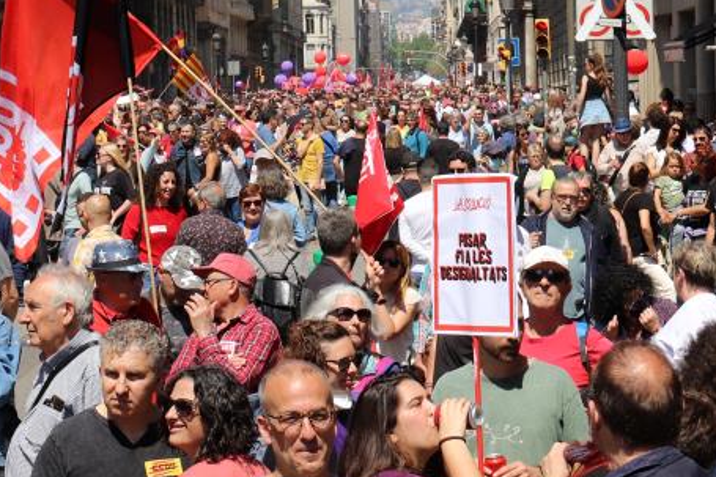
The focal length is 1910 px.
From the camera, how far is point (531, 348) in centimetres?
731

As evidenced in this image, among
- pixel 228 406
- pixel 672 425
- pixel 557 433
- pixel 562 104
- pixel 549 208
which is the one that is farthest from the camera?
pixel 562 104

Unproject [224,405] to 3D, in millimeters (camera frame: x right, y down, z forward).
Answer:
(-358, 447, 5097)

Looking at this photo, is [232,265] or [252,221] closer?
[232,265]

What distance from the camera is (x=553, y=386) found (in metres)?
6.33

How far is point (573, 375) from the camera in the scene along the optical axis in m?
7.21

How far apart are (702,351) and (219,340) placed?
108 inches

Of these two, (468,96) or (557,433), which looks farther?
(468,96)

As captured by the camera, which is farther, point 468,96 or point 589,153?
point 468,96

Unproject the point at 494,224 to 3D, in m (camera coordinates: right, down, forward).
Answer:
(0.51, -0.05, 7.13)

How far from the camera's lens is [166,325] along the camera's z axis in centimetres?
896

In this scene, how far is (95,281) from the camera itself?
7.44m

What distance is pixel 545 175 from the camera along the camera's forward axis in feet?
52.0

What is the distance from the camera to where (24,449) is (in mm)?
6067

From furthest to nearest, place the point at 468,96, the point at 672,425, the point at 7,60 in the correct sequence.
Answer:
the point at 468,96 → the point at 7,60 → the point at 672,425

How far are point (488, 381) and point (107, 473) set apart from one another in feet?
5.01

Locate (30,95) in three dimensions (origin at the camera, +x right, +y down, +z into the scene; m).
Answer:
(-1.94, -0.85, 11.28)

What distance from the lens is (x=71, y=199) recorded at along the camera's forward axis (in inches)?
635

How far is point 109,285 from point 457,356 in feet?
4.49

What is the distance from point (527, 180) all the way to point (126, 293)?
1066 centimetres

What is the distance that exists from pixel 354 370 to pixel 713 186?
9.04m

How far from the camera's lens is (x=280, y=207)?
12535 mm

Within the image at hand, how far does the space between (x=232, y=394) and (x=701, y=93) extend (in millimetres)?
32771
